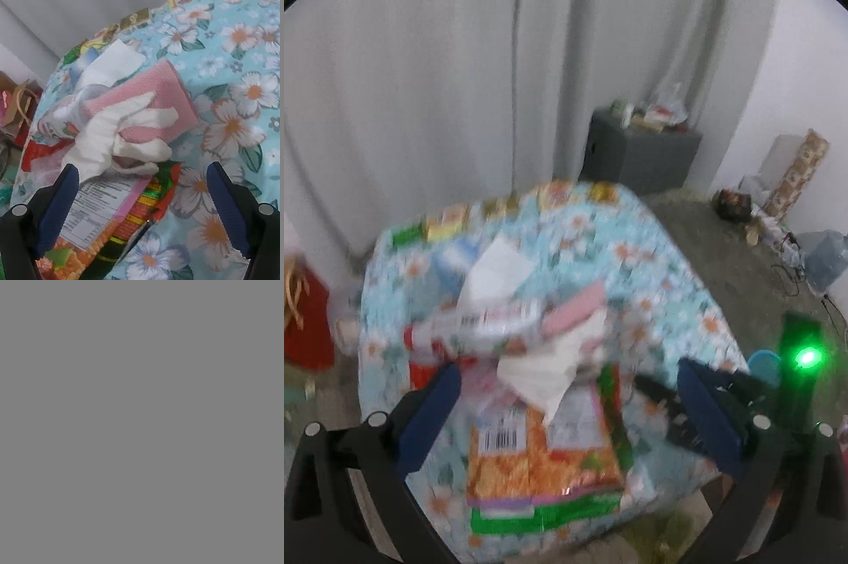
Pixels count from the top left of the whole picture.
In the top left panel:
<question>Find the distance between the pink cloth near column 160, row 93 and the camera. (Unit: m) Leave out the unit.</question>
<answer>0.210</answer>
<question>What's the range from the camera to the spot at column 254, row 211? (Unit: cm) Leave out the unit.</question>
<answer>7.1</answer>
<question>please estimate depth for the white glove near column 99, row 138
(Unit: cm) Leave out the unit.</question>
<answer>20.5</answer>
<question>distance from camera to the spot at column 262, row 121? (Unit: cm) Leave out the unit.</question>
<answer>20.1</answer>
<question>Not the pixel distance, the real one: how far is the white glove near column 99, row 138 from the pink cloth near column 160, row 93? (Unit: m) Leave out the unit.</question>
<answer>0.074</answer>
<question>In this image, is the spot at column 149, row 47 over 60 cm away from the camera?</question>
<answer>no</answer>
